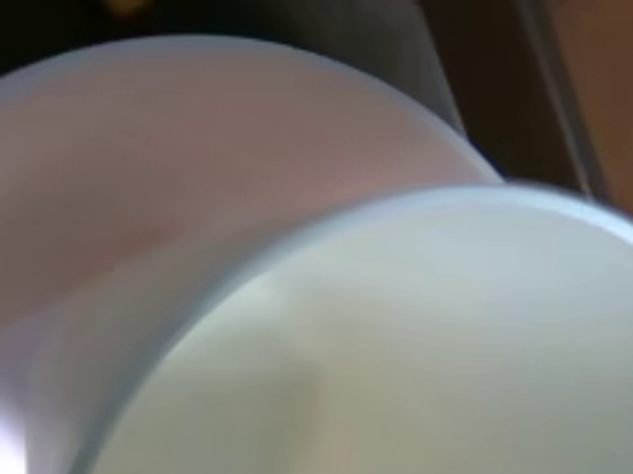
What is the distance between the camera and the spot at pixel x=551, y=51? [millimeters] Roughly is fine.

188 mm.

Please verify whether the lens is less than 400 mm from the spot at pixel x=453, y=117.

Yes.

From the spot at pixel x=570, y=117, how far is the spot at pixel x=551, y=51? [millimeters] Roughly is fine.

13 mm.

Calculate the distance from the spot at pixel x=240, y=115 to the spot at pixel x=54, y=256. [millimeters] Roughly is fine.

36 mm.

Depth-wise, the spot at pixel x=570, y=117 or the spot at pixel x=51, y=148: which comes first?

The spot at pixel x=51, y=148.

